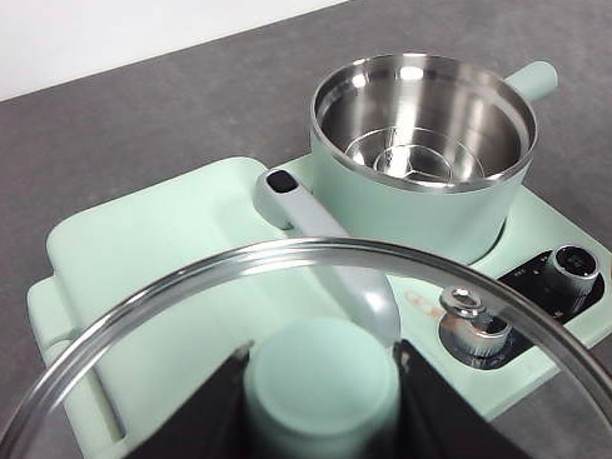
The distance from the camera to the lid at x=326, y=388 is 0.10 m.
Checking point x=479, y=250 against point x=175, y=84, the one with less depth is point x=479, y=250.
Point x=582, y=44 is more remote from the camera than point x=381, y=114 by 0.28 m.
The steamer at x=423, y=149 is at a depth of 0.46 m.
Comparing point x=293, y=360 with point x=177, y=108, the object at greater depth is point x=177, y=108.
The real-world distance between point x=177, y=108 and the lid at x=326, y=388 is approximately 0.58 m.
